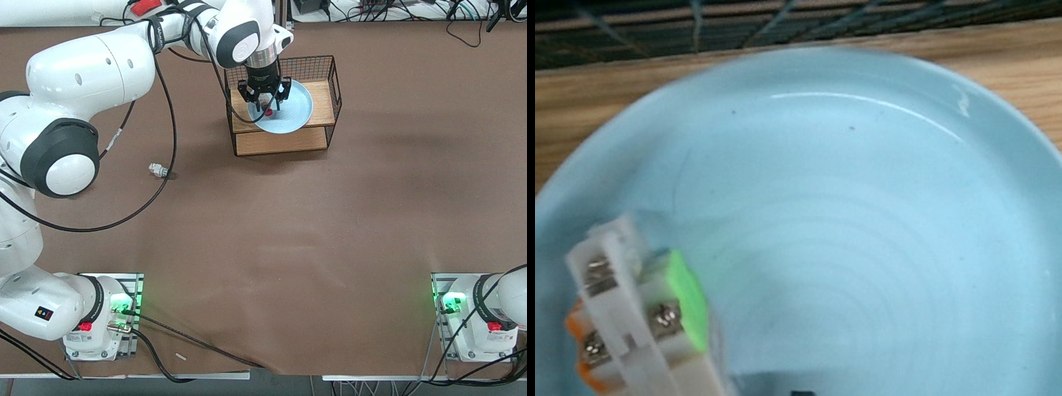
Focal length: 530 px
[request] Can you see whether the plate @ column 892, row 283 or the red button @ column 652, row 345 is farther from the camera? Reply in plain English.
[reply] Looking at the plate @ column 892, row 283 and the red button @ column 652, row 345, the one further back is the plate.
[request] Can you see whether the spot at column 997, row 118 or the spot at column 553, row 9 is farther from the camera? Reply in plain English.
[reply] Looking at the spot at column 997, row 118 and the spot at column 553, row 9, the one further back is the spot at column 997, row 118.
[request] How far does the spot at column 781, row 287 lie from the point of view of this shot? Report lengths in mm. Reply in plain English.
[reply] The estimated depth of the spot at column 781, row 287 from the camera is 164 millimetres.
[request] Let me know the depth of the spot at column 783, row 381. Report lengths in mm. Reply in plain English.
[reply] The depth of the spot at column 783, row 381 is 171 millimetres.
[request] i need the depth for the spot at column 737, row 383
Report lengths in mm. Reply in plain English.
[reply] Along the camera's viewing axis, the spot at column 737, row 383 is 167 millimetres out.
